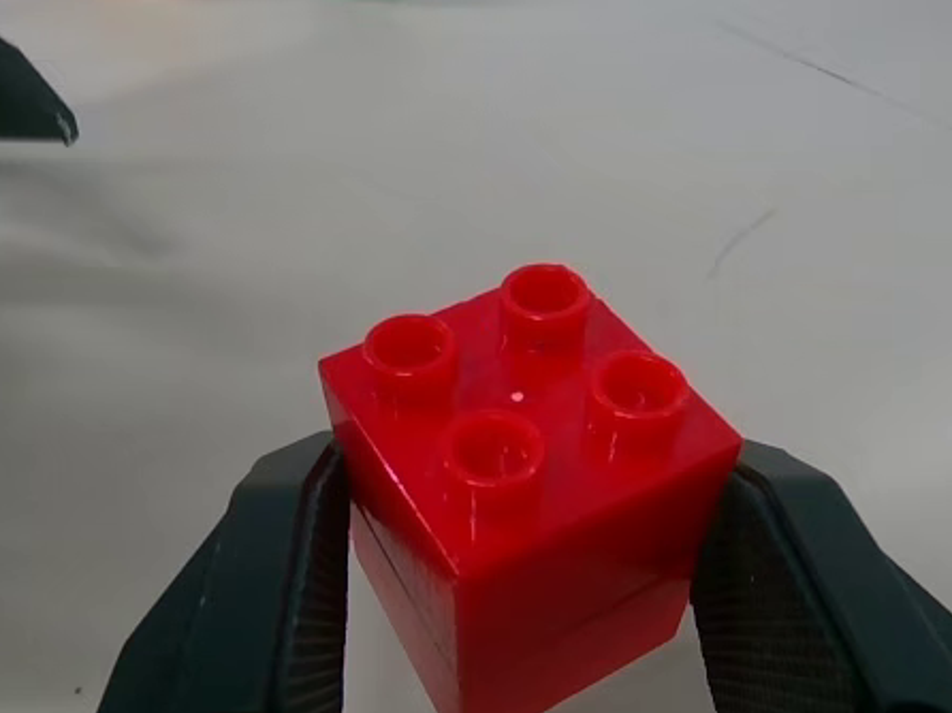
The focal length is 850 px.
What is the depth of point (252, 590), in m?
0.067
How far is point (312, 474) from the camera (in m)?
0.086
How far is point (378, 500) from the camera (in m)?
0.088
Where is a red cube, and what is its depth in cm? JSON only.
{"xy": [538, 466], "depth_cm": 7.3}
